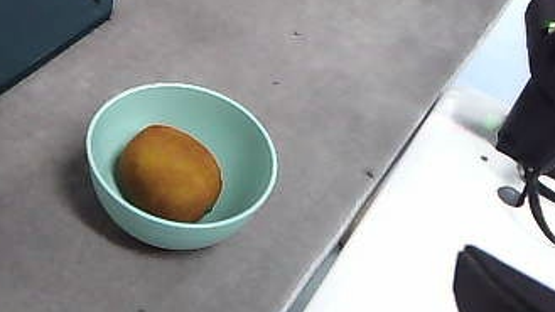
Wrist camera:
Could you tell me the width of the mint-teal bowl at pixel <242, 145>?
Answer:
approx. 11.7cm
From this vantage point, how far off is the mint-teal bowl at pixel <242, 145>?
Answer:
approx. 50.7cm
